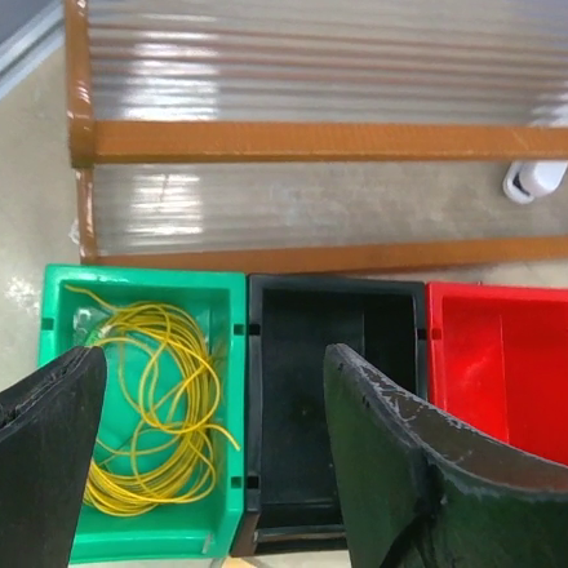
Prompt: how far do I still have to push forward to be even with the black bin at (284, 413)
A. 36.1 cm
B. 64.5 cm
C. 11.3 cm
D. 20.2 cm
Response: C

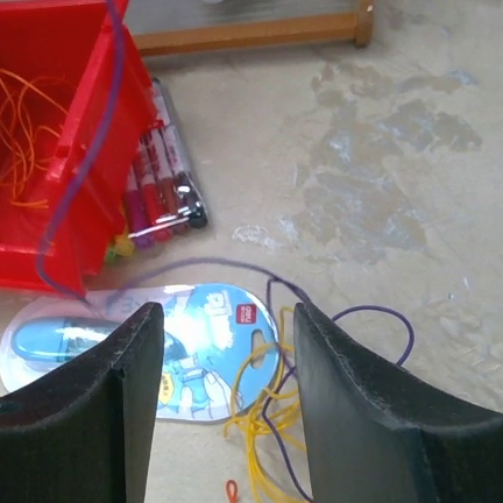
Prompt: how far do I still have to push forward to be even with the red bin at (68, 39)
A. 23.5 cm
B. 43.6 cm
C. 12.7 cm
D. 6.9 cm
Response: A

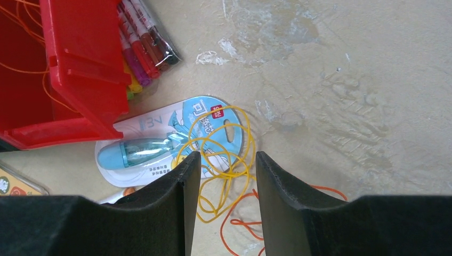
Prompt: how far do I still have to push forward to be even with the blue-white blister pack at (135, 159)
A. 4.1 cm
B. 15.3 cm
C. 29.5 cm
D. 7.9 cm
Response: A

